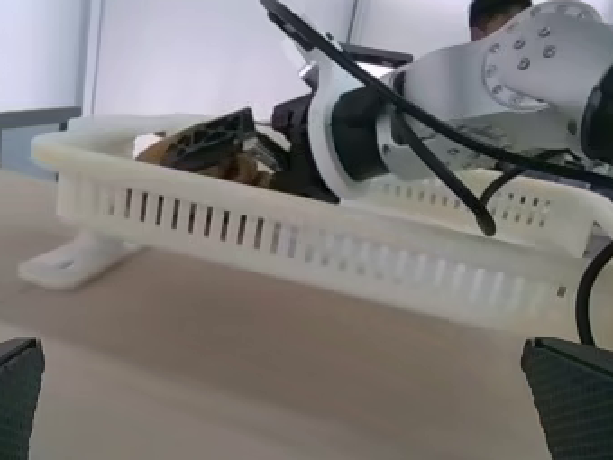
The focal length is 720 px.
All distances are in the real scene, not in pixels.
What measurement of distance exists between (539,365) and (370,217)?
243mm

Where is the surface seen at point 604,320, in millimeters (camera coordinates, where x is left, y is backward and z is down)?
(-134, -336, 42)

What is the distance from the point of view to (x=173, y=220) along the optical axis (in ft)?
1.222

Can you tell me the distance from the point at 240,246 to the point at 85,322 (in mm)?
114

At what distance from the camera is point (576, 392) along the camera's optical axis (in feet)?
0.296

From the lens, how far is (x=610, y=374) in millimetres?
84

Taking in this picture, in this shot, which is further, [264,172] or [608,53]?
[264,172]

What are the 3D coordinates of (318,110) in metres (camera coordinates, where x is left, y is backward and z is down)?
(-0.005, -0.395, -0.063)

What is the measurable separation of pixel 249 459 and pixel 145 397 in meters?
0.066

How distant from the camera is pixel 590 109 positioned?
33.1 cm

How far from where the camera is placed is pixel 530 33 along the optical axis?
35.1 cm

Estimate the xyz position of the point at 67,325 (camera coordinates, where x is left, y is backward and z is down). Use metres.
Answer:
(0.139, -0.399, 0.055)

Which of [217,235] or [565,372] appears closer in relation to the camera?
[565,372]

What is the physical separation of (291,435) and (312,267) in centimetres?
8.6

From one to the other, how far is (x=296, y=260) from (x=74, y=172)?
0.127 metres

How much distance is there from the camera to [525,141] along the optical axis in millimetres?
358

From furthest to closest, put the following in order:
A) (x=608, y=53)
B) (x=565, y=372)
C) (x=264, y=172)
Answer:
(x=264, y=172) > (x=608, y=53) > (x=565, y=372)

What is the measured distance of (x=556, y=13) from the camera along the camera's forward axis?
1.146 feet

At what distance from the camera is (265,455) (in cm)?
30.7

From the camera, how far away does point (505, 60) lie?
0.354 m

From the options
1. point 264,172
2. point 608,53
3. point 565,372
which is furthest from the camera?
point 264,172

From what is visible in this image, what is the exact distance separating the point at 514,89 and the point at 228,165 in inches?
6.54
